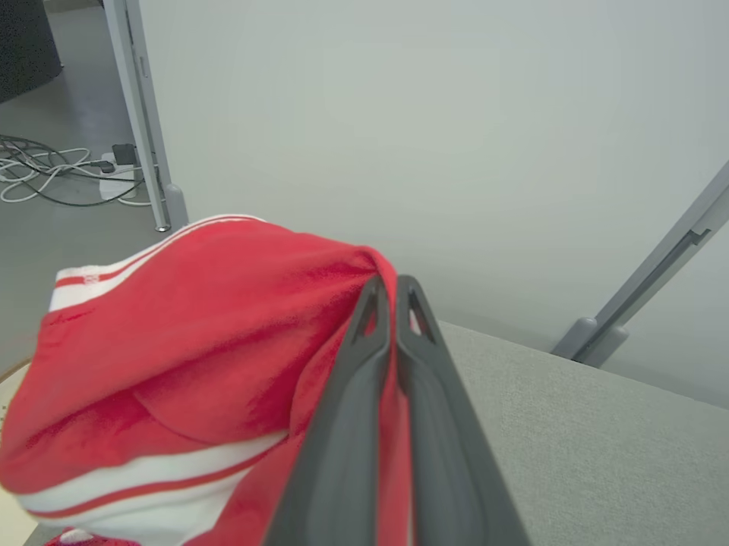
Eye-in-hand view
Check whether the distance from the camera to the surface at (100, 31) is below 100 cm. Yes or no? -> No.
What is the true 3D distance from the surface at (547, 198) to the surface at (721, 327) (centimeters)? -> 45.5
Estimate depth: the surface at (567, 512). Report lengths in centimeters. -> 34.5
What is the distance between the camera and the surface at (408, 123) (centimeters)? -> 60.1
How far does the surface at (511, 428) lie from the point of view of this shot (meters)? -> 0.405
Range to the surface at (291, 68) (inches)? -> 23.8
